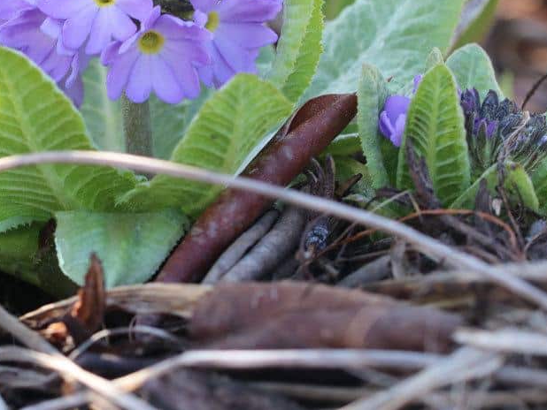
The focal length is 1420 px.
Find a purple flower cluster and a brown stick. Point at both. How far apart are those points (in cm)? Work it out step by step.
Purple flower cluster: at (135, 5), depth ≈ 27.2 cm
Brown stick: at (262, 170), depth ≈ 28.2 cm
Difference in the image plane ≈ 4.0 cm
Depth difference = 28.2 − 27.2 = 1.0 cm
Straight-line distance = √(difference in the image plane² + depth difference²) = √(4.0² + 1.0²) = 4.1 cm
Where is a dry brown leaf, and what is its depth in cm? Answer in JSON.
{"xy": [316, 318], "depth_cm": 24.0}
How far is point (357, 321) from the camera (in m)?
0.24
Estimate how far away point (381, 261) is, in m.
0.26
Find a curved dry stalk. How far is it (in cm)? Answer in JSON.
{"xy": [275, 193], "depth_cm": 23.5}
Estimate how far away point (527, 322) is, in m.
0.24
